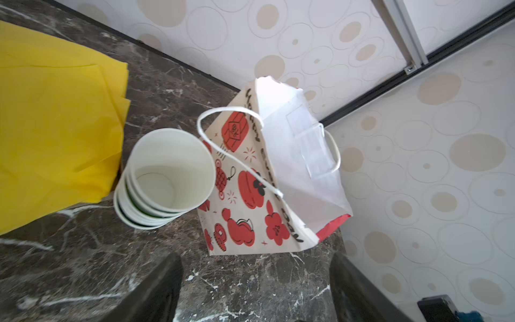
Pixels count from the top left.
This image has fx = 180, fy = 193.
Q1. Along the tool's pointing axis, how far past the tip is the printed paper bag at (242, 195) in cm?
A1. roughly 16.2 centimetres

Q2. Give the fingertip-relative position of the yellow paper napkin at (56, 125), gripper frame. Measure in cm.
A2. 27.9 centimetres to the left, 1.6 centimetres up and 18.4 centimetres forward

Q3. State the lateral offset of the printed paper bag at (242, 195) with respect to the gripper tips. Measure in cm.
A3. 2.0 centimetres to the left

